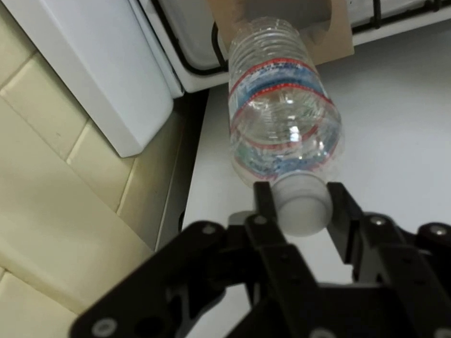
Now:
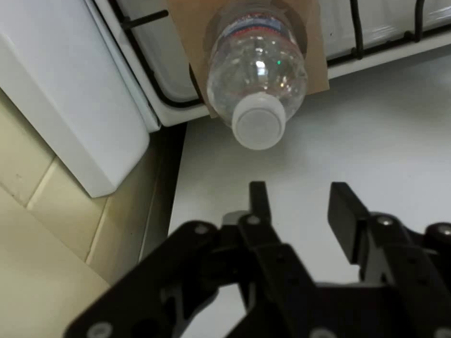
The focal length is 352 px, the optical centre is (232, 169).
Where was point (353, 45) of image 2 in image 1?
[371, 14]
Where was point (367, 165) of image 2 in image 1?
[379, 132]
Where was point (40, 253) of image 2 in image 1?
[79, 202]
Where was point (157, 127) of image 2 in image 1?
[181, 93]
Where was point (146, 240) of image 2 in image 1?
[169, 198]
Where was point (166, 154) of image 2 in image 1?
[189, 119]
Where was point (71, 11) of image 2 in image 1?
out of view
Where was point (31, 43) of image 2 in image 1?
[68, 12]
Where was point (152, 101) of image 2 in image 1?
[176, 69]
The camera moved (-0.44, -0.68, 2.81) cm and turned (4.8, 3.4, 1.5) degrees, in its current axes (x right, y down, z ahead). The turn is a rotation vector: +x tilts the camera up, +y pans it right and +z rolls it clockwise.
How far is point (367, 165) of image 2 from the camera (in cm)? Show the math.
Same point in image 1: (379, 132)
Lens distortion: small
With the camera's turn undone = (379, 132) rotated by (-4.8, -3.4, -1.5) degrees = (354, 159)
Disparity in x = 354 - 367 = -13 px
Pixels from centre = 354 - 232 = 122 px
Depth = (focal length × move right - pixels from centre × move ahead) / disparity = (352 × (-0.44) - 122 × 2.81) / (-13) = (-154.88 - 342.82) / (-13) = -497.7 / (-13) = 38.3 cm
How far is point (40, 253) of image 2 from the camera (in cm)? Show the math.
Same point in image 1: (79, 202)
Lens distortion: small
With the camera's turn undone = (79, 202) rotated by (-4.8, -3.4, -1.5) degrees = (53, 238)
Disparity in y = 238 - 253 = -15 px
Pixels from centre = 238 - 169 = 69 px
Depth = (focal length × move down - pixels from centre × move ahead) / disparity = (352 × (-0.68) - 69 × 2.81) / (-15) = (-239.36 - 193.89) / (-15) = -433.25 / (-15) = 28.9 cm
